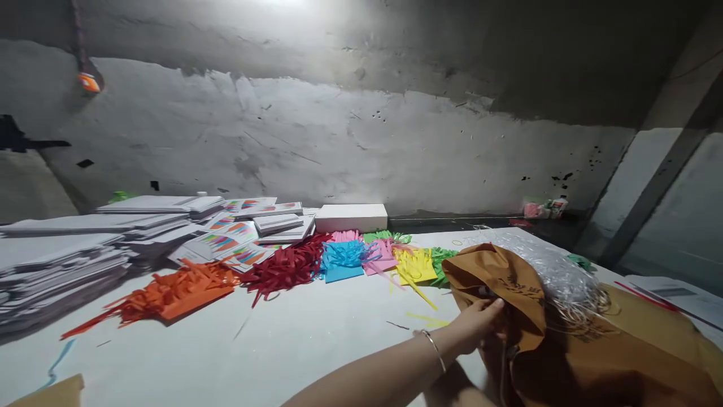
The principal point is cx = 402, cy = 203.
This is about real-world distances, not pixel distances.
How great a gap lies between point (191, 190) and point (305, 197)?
583mm

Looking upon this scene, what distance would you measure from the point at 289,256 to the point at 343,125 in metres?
0.824

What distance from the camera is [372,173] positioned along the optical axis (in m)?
1.035

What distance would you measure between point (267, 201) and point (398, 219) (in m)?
0.764

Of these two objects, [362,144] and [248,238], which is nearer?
[248,238]

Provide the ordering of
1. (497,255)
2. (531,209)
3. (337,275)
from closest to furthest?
(497,255), (337,275), (531,209)

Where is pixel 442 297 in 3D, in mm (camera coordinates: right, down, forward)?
(115, 363, 517)

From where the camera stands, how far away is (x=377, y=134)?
3.093 feet

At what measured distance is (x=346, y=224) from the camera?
2.987 feet

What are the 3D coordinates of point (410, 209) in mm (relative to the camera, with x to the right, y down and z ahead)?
(53, 66, 1192)

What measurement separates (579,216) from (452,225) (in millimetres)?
1170

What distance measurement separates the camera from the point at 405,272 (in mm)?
600

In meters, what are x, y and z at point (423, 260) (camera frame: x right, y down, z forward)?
(0.076, 0.287, 0.662)

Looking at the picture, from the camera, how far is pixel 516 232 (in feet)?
3.330

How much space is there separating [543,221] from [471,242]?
0.931 meters

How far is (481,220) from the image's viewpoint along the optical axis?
4.211ft

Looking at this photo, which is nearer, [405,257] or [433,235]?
[405,257]

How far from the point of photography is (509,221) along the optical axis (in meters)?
1.278

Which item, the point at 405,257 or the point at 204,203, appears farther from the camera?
the point at 204,203

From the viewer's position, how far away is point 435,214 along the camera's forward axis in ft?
4.081

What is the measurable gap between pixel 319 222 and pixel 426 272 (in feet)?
1.960

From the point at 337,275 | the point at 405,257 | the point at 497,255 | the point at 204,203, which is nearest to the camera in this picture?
the point at 497,255

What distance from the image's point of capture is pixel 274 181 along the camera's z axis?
979mm
